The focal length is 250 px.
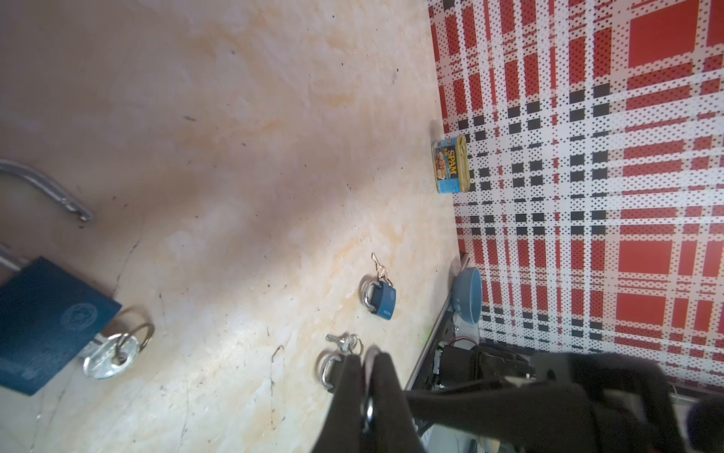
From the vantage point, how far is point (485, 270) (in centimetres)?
68.0

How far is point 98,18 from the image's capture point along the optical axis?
12.3 cm

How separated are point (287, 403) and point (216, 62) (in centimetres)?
24.0

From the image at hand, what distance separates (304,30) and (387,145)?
0.157m

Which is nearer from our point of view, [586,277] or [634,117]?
[634,117]

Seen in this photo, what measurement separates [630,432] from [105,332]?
0.215 m

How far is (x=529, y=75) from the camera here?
1.615 ft

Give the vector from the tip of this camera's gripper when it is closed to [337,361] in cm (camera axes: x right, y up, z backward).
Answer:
(-2.9, -7.5, -15.6)

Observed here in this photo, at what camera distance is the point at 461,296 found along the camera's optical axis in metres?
0.536

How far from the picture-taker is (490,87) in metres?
0.531

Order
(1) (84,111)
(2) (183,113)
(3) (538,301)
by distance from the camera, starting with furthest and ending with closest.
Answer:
(3) (538,301) > (2) (183,113) > (1) (84,111)

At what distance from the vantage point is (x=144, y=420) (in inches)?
5.25

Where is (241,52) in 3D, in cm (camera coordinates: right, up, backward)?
(-8.9, 11.4, -18.1)

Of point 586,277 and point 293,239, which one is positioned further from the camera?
point 586,277

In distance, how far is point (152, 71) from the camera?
0.457 ft

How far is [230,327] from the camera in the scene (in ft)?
0.560

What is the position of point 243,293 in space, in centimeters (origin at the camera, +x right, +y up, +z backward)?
(-8.7, -4.5, -17.8)

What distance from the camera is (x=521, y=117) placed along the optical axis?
0.522 meters

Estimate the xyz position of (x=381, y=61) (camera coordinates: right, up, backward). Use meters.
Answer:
(0.019, 0.202, -0.339)

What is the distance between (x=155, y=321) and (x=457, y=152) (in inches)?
17.94

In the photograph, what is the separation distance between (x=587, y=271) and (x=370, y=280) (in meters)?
0.539

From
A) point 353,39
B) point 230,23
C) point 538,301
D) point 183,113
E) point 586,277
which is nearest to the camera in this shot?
point 183,113

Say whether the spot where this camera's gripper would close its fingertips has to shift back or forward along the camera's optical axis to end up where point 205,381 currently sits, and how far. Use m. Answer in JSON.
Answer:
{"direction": "forward", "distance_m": 0.063}

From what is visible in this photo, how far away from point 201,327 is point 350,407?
132 millimetres

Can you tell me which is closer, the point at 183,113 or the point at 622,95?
the point at 183,113

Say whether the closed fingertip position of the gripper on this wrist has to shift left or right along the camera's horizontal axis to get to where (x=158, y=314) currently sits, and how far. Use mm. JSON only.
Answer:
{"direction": "left", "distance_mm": 113}

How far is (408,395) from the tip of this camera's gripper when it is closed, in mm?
26
